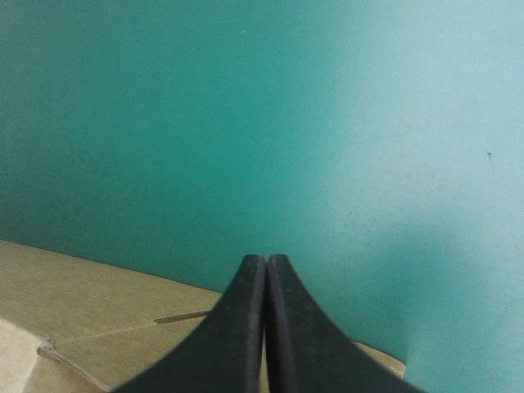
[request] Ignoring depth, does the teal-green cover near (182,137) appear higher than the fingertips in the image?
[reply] Yes.
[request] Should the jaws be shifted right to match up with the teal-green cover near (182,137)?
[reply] no
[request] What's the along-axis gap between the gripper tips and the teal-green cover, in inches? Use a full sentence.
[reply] Along the tool axis, the teal-green cover sits beyond the tool tip by 9.0 in.
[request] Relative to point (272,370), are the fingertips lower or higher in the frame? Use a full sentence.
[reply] The fingertips are higher in the frame.
